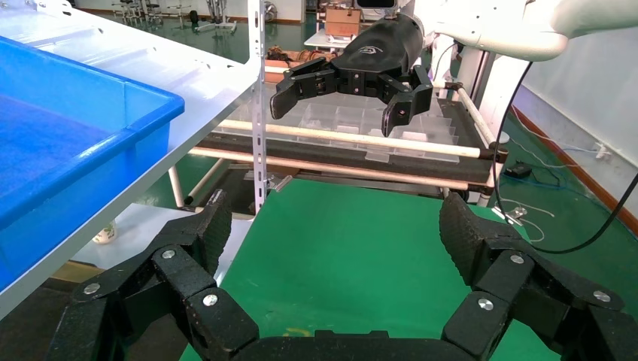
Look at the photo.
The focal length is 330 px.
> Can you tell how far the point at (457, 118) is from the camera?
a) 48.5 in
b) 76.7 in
a)
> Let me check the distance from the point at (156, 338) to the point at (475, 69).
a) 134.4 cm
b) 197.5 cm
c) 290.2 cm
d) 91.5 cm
b)
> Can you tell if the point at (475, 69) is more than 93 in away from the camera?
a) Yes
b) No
b)
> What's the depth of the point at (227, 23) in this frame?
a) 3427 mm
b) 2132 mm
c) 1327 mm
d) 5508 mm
d)
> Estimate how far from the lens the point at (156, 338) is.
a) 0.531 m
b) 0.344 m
a)
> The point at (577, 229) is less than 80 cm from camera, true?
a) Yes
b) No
b)
